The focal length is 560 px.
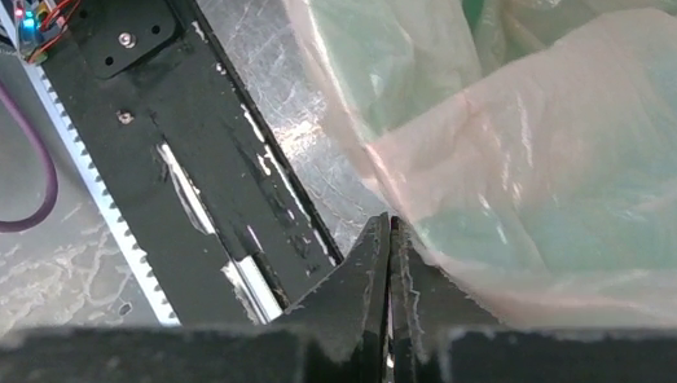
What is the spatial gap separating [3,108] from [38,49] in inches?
2.08

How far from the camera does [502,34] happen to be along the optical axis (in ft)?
0.850

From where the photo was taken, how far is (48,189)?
41.8cm

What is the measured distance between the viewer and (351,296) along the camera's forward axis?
9.1cm

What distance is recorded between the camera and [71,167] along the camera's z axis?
1.364ft

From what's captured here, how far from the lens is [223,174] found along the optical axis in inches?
15.33

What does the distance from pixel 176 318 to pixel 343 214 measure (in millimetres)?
135

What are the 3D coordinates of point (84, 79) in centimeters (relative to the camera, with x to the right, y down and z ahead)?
(-17.8, -8.0, 41.1)

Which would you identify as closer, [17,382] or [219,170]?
[17,382]

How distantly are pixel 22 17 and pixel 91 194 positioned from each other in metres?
0.136

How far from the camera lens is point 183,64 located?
0.397 metres

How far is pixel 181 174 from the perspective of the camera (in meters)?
0.395

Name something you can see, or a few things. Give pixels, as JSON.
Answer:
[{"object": "bag", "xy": [625, 86]}]

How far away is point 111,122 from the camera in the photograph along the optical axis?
407 mm

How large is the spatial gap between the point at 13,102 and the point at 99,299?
0.511 ft

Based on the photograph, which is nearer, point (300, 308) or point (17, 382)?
point (17, 382)

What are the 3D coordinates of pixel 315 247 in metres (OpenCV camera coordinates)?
(-0.014, 0.037, 0.378)

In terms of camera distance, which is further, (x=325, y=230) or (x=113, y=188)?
(x=113, y=188)
